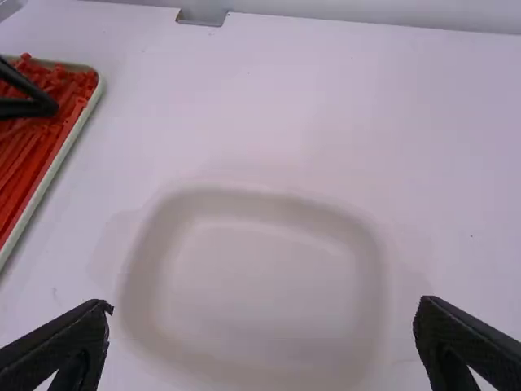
**sideways offset the white dish near (251, 268) vs gripper
Roughly is fine.**
left by 0.01 m

**Would the gripper still be short of the white dish near (251, 268) after advancing 0.3 m in the direction it points? Write 1 for yes and 0 for no.**
0

